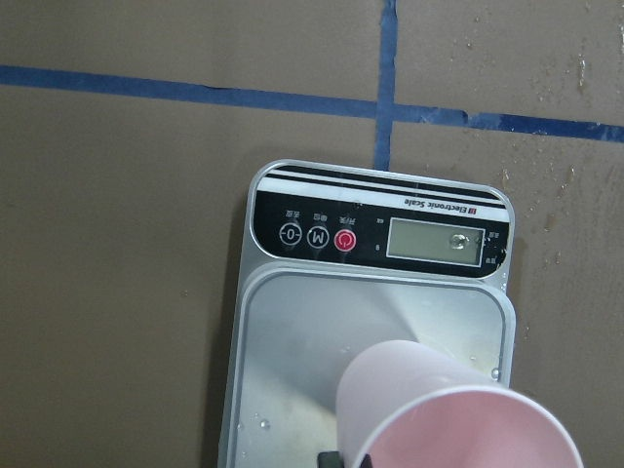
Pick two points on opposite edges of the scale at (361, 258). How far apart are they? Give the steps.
Actual size ≈ 14.5 cm
Opposite edges: (236, 311), (511, 343)
Size in the image = √((511 - 236)² + (343 - 311)²) = 277 px
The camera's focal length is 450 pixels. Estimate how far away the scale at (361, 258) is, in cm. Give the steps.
Depth = focal length × actual size / size in the image = 450 × 14.5 / 277 = 23.6 cm
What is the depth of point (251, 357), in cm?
22.5
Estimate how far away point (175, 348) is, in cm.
25.0
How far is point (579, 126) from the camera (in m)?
0.277
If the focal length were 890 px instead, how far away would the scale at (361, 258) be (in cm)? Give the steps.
Depth = focal length × actual size / size in the image = 890 × 14.5 / 277 = 46.6 cm
